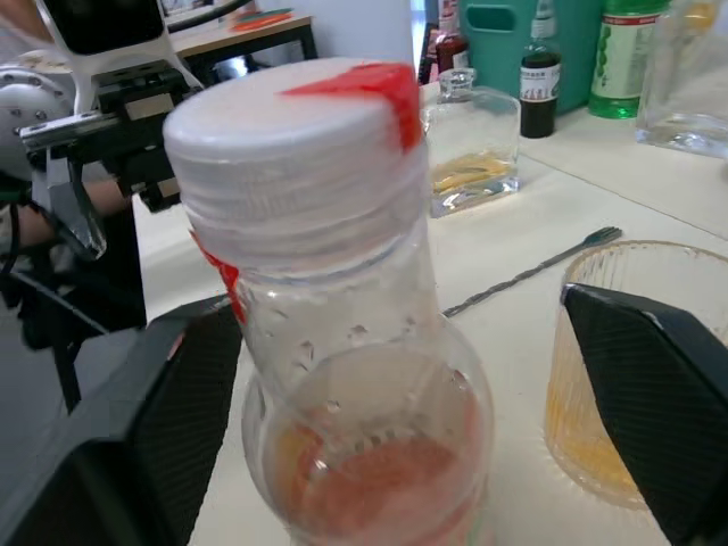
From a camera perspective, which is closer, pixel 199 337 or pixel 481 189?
pixel 199 337

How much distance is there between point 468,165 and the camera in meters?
0.384

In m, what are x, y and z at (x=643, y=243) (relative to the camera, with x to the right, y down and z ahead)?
(0.114, -0.010, 0.181)

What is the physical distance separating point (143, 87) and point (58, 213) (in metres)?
0.071

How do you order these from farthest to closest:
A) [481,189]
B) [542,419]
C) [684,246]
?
1. [481,189]
2. [542,419]
3. [684,246]

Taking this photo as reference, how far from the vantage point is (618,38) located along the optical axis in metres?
0.458

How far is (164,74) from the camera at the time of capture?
0.620 ft

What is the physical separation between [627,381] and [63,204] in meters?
0.164

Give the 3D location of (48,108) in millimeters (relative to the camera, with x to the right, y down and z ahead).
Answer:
(-180, -91, 250)

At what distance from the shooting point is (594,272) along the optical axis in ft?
0.590

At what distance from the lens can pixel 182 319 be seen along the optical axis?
0.244 feet

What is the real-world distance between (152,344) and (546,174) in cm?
42.5

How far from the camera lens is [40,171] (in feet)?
0.546

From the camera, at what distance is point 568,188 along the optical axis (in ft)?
1.314

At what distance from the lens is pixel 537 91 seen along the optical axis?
1.504 feet

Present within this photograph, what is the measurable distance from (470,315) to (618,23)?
1.239 feet

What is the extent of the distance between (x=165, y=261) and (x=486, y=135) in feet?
0.998

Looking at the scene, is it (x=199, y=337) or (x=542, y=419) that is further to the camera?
(x=542, y=419)

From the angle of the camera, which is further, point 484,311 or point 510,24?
point 510,24

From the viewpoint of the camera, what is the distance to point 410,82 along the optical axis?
2.64 inches

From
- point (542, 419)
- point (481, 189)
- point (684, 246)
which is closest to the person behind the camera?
point (684, 246)

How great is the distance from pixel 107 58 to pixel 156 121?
3.8cm

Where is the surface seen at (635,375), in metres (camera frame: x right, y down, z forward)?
(0.046, 0.018, 0.076)
